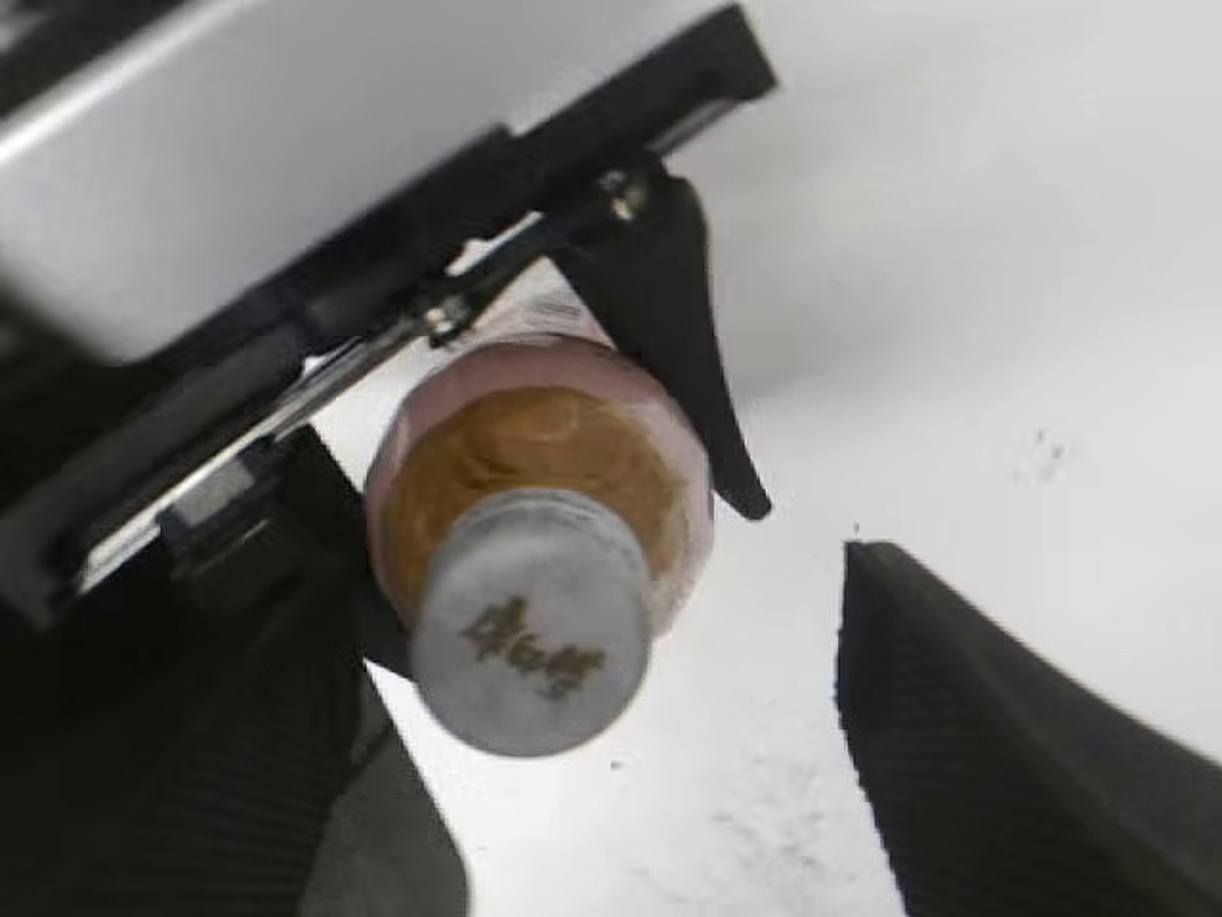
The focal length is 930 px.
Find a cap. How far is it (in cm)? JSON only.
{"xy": [531, 635], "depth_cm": 11.0}
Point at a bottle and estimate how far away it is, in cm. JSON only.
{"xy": [541, 495], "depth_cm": 12.1}
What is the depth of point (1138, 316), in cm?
32.9
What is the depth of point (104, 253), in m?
0.080
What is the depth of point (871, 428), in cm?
33.1
